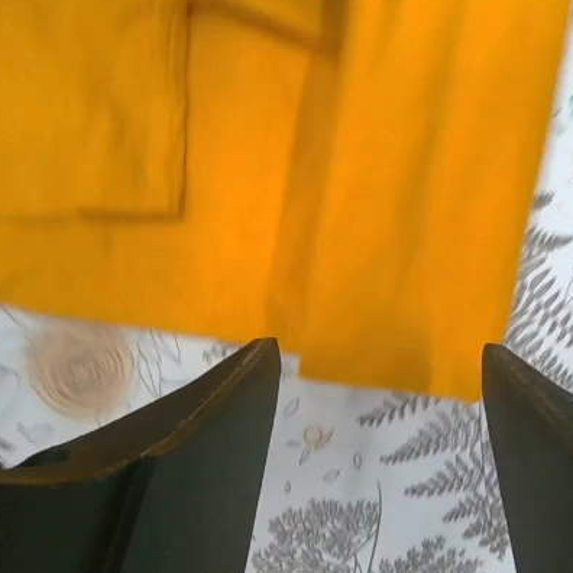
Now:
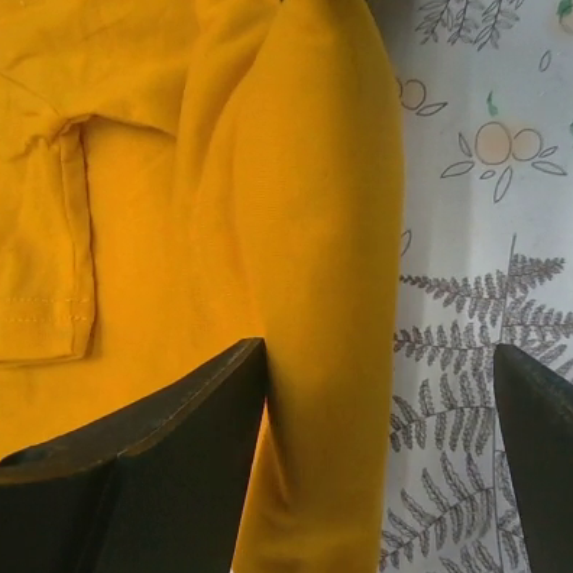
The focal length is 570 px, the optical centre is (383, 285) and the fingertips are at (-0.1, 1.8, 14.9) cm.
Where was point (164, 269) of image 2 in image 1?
[257, 149]
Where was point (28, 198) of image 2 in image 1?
[126, 62]
